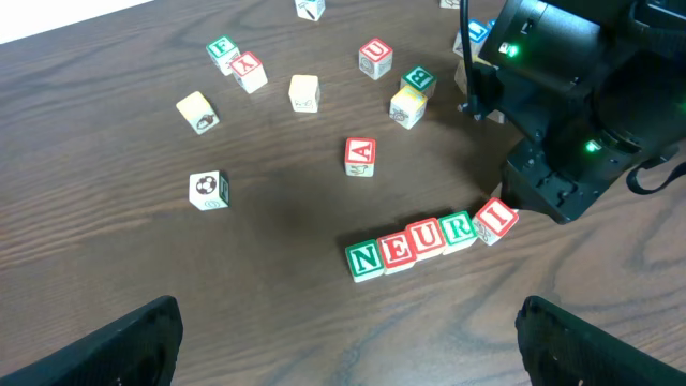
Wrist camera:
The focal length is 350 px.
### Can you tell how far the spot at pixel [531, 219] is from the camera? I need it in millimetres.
354 millimeters

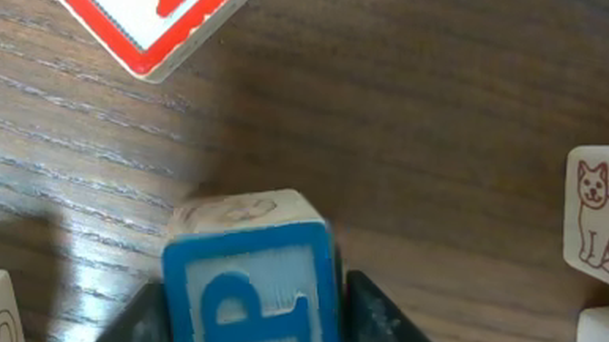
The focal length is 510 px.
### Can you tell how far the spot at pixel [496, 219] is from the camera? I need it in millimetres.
132 millimeters

